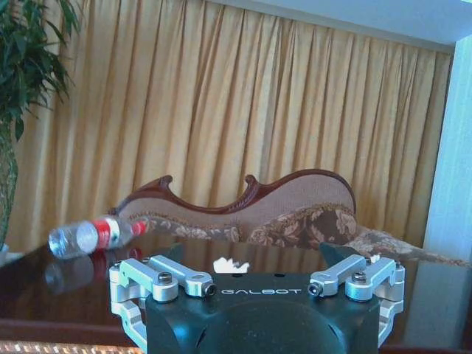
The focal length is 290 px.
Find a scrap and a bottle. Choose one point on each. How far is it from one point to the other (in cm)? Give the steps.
Scrap: at (231, 265), depth ≈ 54.0 cm
Bottle: at (93, 235), depth ≈ 56.2 cm
Difference in the image plane ≈ 27.4 cm
Depth difference = 56.2 - 54.0 = 2.2 cm
Straight-line distance = sqrt(difference in the image plane^2 + depth difference^2) = sqrt(27.4^2 + 2.2^2) = 27.5 cm
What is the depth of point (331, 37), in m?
2.608
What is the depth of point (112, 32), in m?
2.309
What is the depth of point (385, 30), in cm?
240.1
